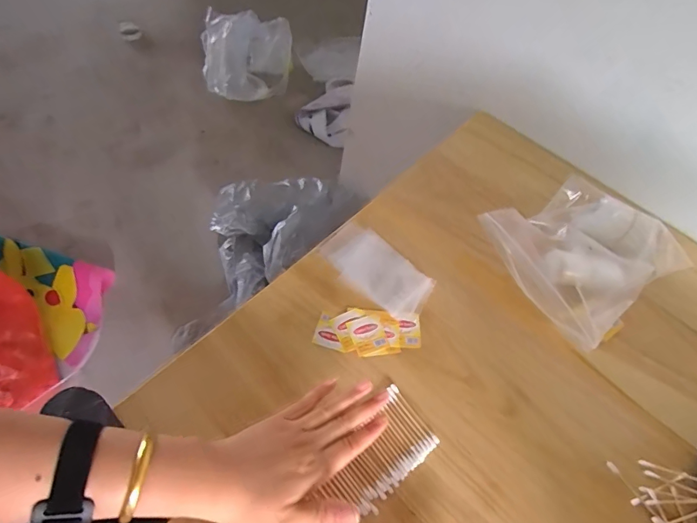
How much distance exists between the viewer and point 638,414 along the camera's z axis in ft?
1.487

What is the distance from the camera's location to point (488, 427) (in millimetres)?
432

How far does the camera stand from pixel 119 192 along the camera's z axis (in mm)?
1232

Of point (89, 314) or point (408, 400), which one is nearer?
point (408, 400)

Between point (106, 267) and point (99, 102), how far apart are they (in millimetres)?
774

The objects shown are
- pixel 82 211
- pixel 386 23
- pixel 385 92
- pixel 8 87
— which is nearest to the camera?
pixel 386 23

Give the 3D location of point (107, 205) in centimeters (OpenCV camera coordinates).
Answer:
(-69.8, -16.0, 120.3)

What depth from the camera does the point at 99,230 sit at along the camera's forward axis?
3.672 ft

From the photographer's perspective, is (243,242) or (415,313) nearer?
(415,313)

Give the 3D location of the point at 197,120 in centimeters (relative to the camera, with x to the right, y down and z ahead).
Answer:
(-47.3, -43.9, 133.0)

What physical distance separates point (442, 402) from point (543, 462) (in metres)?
0.109

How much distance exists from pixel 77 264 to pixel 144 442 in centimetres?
87.7

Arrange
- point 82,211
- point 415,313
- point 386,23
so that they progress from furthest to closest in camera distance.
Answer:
point 82,211
point 386,23
point 415,313

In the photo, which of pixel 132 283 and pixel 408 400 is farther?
pixel 132 283

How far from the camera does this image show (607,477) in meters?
0.417

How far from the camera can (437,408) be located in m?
0.438

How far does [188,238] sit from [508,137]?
84.6 centimetres

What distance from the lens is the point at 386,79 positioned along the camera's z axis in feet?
2.808

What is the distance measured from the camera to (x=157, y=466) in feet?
0.972

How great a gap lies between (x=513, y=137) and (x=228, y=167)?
870mm

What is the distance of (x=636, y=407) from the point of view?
1.497 ft

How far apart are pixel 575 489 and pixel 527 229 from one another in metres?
0.272

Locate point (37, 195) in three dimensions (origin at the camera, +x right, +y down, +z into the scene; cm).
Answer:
(-87.9, -18.7, 116.5)
